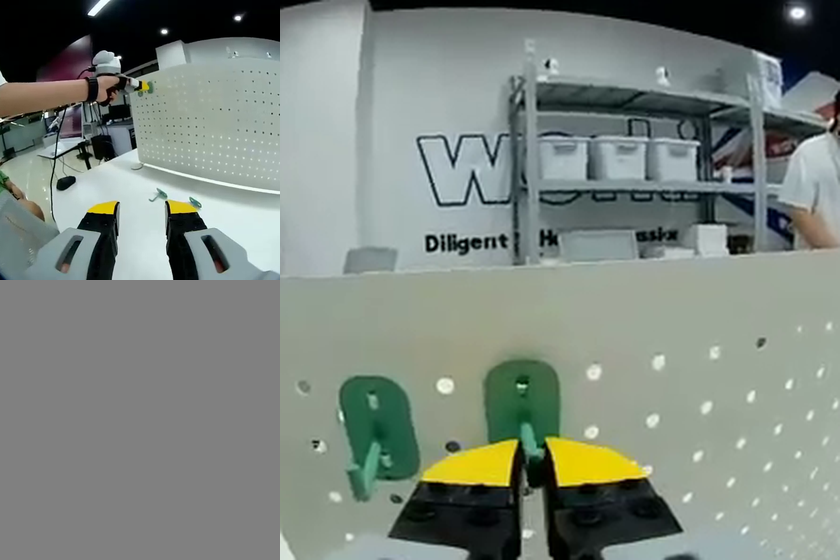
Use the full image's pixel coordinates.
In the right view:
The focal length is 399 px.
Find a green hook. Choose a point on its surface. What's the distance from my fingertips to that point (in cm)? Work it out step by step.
Where the fingertips would meet: at (516, 407), depth ~ 12.4 cm
Green hook: at (522, 405), depth ~ 12.7 cm
Ahead = object depth - fingertip depth = 12.7 - 12.4 = 0.3 cm
Right of the fingertips ~ 0.2 cm
Down from the fingertips ~ 0.0 cm
Straight-line distance = sqrt(ahead**2 + right**2 + down**2) = sqrt(0.3**2 + 0.2**2 + 0.0**2) = 0.4 cm
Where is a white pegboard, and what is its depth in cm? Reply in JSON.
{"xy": [759, 378], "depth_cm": 14.9}
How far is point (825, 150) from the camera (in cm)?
112.5
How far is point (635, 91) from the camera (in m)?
2.09
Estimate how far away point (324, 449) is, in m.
0.12
